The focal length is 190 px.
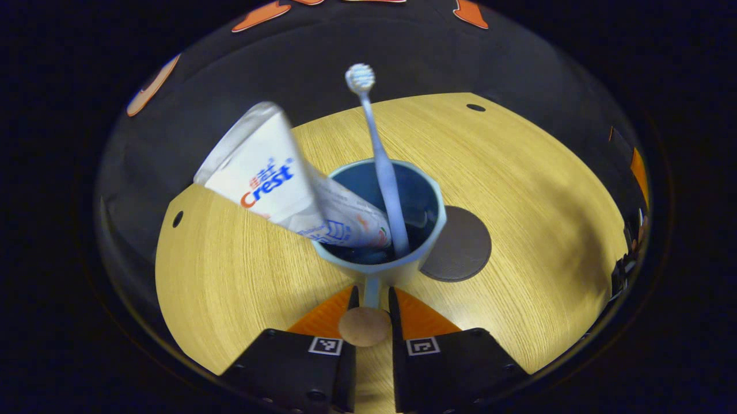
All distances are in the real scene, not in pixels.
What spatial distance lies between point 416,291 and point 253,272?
24.0 cm

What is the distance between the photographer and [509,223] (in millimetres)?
219

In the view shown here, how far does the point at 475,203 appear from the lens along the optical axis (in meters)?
0.247

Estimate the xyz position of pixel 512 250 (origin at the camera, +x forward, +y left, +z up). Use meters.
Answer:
(0.195, -0.200, -0.060)

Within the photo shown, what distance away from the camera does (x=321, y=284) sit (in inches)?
8.58

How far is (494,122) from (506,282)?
488 millimetres

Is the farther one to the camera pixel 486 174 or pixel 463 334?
pixel 486 174

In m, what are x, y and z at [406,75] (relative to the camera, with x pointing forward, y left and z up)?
(0.321, -0.089, 0.381)

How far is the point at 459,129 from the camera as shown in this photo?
0.363m

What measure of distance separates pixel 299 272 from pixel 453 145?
0.385 meters

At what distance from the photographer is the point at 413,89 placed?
392mm

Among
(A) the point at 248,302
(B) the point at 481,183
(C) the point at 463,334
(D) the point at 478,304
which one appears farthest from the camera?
(B) the point at 481,183

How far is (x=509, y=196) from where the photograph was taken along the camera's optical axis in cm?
24.4

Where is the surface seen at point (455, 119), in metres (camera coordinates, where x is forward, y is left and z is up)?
(0.392, -0.230, 0.285)

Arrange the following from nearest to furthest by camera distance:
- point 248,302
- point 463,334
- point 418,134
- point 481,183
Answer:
point 463,334 → point 248,302 → point 481,183 → point 418,134

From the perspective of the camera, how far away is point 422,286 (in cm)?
19.3

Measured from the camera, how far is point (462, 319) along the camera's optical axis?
161mm

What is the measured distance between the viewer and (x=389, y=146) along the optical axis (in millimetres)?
343

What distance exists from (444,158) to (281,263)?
0.341 meters

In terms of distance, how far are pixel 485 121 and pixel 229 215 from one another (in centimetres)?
70.1

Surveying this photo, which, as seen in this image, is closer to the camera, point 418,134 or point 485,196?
point 485,196

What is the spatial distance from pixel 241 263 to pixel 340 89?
0.431 meters

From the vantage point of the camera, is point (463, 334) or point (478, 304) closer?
point (463, 334)
